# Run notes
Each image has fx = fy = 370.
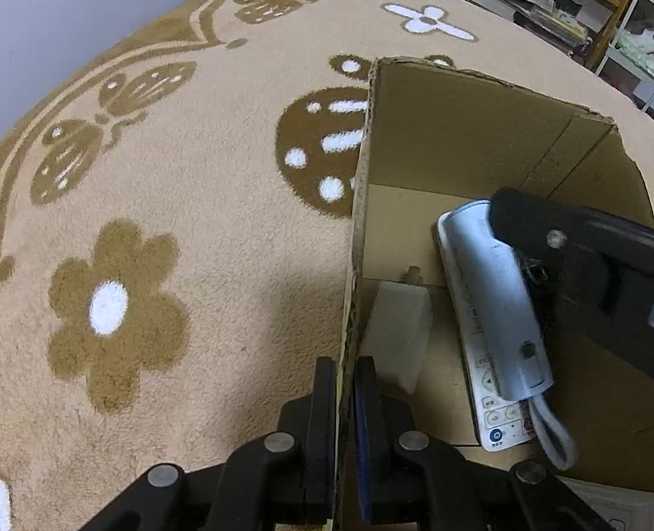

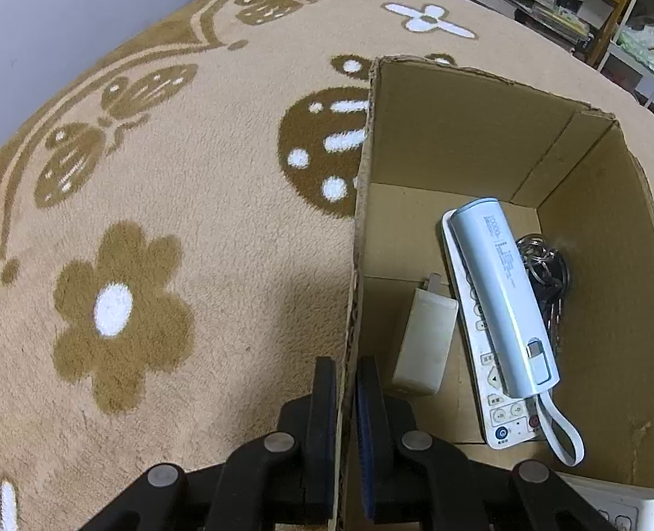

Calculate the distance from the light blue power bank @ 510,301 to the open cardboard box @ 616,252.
6.8 cm

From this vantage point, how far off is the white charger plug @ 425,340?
17.1 cm

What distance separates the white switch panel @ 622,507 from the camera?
10.1 cm

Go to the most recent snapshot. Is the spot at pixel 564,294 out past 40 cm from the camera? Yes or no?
no

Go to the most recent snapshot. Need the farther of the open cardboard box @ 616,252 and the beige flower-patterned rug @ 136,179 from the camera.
the beige flower-patterned rug

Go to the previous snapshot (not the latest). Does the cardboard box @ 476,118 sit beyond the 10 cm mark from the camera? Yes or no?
yes

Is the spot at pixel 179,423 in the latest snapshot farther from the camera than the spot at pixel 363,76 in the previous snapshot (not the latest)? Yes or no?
no

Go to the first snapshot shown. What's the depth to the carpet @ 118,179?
25.5 cm

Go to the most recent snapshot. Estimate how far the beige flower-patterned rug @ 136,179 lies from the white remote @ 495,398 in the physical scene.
28.8 cm

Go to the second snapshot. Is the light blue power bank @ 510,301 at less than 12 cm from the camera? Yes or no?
no

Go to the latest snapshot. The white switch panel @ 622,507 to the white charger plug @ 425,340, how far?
13.2 cm

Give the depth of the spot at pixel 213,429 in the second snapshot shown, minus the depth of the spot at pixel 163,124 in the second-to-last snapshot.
-9.0 cm

